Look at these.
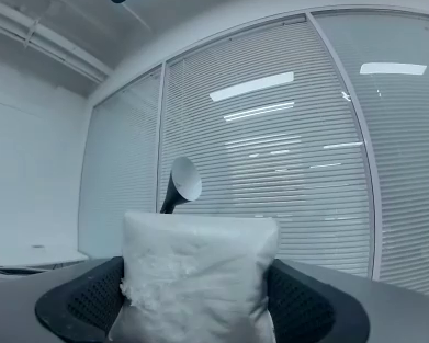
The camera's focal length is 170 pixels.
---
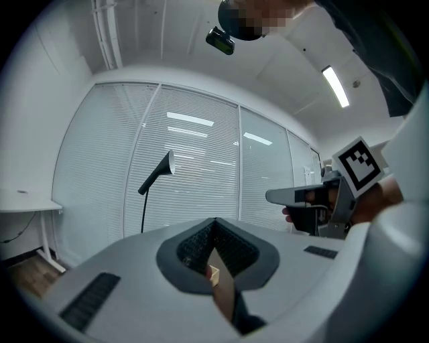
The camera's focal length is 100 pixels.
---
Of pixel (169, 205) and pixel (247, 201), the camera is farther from pixel (247, 201).
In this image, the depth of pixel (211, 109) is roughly 1181 mm.
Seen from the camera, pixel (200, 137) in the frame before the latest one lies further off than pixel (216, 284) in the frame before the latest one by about 833 mm.
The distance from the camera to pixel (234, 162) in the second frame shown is 1104 mm.
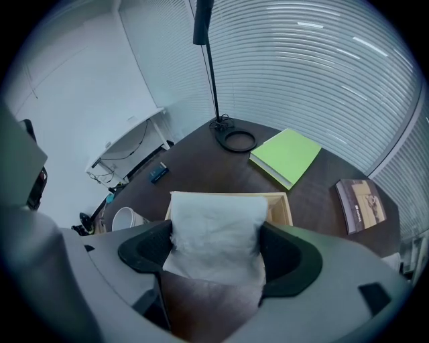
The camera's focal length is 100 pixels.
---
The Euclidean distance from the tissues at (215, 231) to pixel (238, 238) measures 20 mm.
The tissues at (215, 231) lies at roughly 74 mm from the camera.
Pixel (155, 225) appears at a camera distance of 65 mm.
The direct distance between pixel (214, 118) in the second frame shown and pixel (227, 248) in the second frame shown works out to 1294 mm.
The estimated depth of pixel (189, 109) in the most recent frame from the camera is 864 mm.
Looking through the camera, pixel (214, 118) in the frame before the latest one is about 1158 mm away.
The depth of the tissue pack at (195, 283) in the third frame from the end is 71 mm.
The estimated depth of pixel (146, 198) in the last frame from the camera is 310 mm.
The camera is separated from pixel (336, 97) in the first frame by 660 mm.
